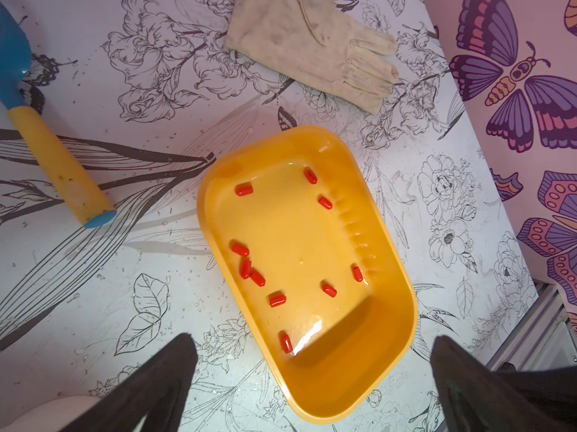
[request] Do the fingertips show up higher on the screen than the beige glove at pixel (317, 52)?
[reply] No.
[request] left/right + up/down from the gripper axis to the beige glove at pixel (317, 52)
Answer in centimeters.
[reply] 0.4 centimeters to the right; 12.2 centimeters up.
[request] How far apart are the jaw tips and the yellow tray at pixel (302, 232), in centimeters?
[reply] 20.1 centimeters.
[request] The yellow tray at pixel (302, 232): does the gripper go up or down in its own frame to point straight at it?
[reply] Down.
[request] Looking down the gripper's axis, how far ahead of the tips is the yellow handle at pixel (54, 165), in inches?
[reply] 5.0 inches.
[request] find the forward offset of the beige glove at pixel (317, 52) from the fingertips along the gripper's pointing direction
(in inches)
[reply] 13.1 inches.
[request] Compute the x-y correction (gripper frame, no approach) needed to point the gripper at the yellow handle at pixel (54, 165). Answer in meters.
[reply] 0.210 meters to the left; 0.031 meters up.
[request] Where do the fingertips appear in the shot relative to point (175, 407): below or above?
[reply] Above.
